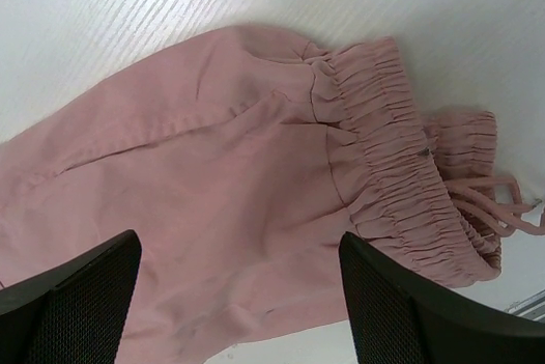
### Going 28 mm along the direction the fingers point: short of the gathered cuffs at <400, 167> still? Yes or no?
yes

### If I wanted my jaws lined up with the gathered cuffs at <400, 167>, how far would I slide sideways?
84 mm to the right

